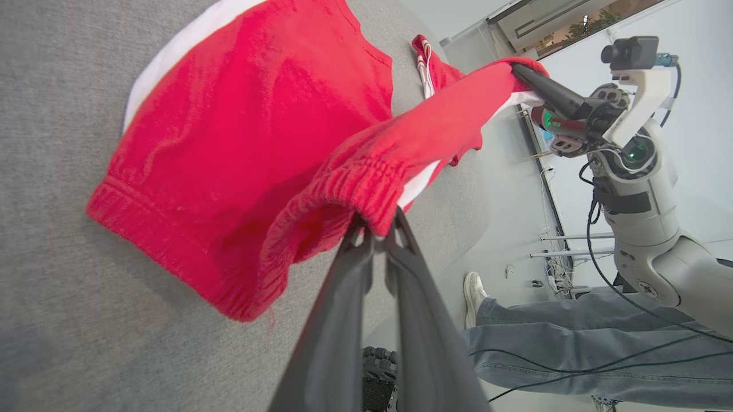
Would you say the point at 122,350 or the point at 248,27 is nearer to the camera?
the point at 122,350

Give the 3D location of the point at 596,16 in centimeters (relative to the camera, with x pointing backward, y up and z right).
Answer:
(-283.8, 195.4, 248.3)

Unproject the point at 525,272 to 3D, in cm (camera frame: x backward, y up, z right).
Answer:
(-182.1, -50.0, 105.7)

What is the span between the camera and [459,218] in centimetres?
43.6

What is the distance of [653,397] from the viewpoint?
51.5 centimetres

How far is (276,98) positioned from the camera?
0.628 ft

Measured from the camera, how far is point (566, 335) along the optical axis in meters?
0.63

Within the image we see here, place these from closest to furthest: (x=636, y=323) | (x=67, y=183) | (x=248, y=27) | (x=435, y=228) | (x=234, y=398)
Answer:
(x=67, y=183), (x=234, y=398), (x=248, y=27), (x=435, y=228), (x=636, y=323)

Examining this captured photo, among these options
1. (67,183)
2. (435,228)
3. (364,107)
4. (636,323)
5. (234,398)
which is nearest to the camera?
(67,183)

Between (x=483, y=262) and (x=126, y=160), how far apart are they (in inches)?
55.30

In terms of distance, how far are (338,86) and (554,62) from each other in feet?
12.13

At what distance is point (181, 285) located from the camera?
136 mm

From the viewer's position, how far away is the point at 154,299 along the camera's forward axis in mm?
126

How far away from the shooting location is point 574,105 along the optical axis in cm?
25.5

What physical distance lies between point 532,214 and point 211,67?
2709 millimetres

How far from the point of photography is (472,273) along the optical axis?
1.13 m

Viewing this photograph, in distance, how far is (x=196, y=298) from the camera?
0.459ft

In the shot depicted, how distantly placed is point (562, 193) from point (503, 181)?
1.34 m

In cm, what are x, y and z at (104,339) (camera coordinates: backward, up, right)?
(-11.0, -6.0, -11.0)

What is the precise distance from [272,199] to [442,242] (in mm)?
263

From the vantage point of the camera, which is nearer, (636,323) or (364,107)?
(364,107)

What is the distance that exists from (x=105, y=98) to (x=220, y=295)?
108 millimetres

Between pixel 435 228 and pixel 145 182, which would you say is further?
pixel 435 228
